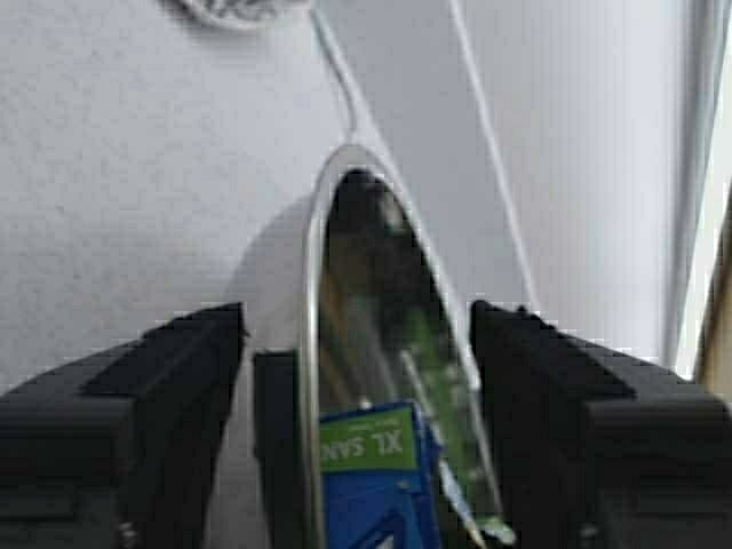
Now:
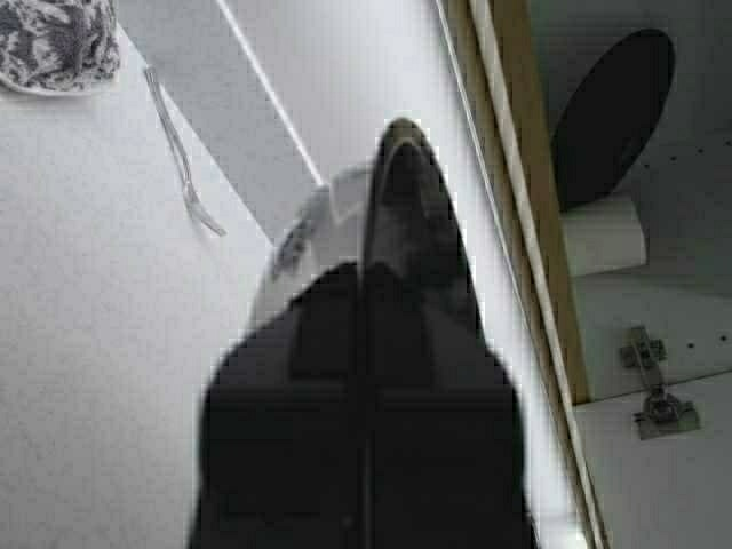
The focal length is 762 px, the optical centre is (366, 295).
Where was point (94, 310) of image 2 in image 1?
hidden
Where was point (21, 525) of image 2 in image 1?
out of view
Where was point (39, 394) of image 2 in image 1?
out of view
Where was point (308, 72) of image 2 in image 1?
[519, 42]
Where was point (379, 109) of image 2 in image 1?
[585, 84]
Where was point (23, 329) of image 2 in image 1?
out of view
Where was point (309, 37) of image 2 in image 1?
out of view
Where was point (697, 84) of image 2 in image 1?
out of view
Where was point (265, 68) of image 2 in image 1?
[468, 38]
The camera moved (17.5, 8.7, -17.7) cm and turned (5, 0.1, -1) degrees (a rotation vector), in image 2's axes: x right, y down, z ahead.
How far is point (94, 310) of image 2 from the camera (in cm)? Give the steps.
Same point in image 1: hidden, so can't triangulate
Estimated depth ~ 45.1 cm
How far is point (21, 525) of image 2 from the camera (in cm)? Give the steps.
Same point in image 1: out of view, so can't triangulate
Estimated depth ~ 36.1 cm
